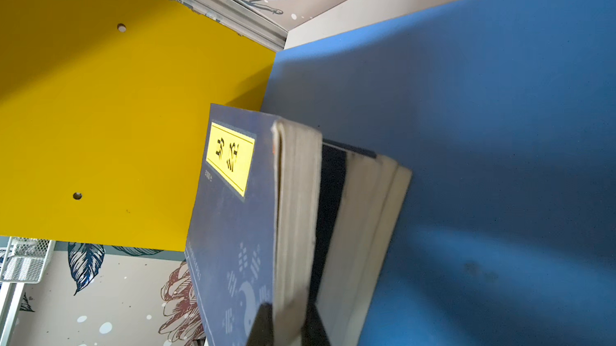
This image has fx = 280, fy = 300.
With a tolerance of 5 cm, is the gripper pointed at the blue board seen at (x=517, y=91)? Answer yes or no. No.
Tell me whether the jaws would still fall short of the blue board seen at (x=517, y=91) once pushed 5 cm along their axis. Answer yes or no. No.
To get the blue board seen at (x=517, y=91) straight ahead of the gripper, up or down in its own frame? Up.
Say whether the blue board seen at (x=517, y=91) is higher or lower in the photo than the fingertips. Higher.
